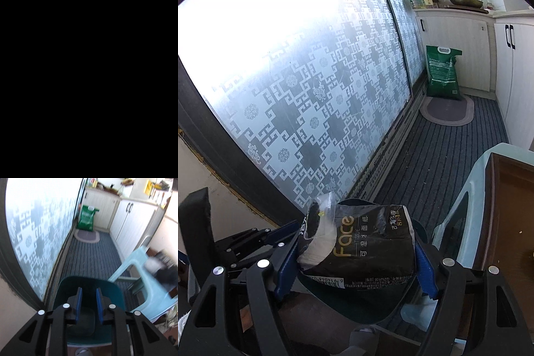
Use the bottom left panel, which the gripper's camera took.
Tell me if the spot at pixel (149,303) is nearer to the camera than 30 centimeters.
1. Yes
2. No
1
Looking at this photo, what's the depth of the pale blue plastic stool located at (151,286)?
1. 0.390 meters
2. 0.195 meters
2
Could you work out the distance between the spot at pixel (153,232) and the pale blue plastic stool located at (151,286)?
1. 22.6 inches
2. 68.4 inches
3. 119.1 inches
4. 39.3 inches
1
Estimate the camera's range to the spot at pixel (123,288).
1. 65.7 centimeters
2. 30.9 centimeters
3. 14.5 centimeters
1
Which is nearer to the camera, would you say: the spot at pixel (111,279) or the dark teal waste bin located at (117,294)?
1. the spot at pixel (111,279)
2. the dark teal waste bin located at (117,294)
2
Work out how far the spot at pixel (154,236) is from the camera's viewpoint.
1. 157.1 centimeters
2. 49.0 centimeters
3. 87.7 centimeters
2
